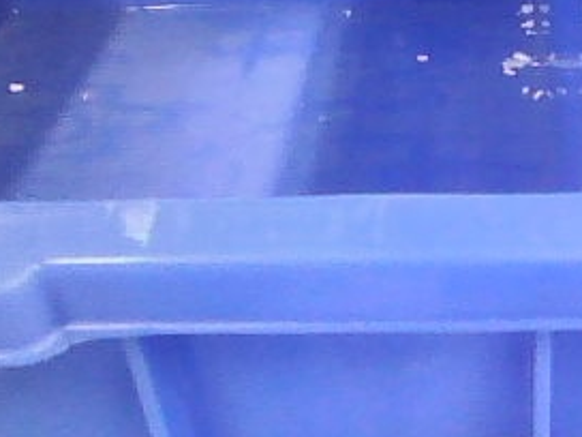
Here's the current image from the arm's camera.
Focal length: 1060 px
Identify the one closer to the camera: pixel (262, 288) or pixel (230, 35).
Answer:
pixel (262, 288)
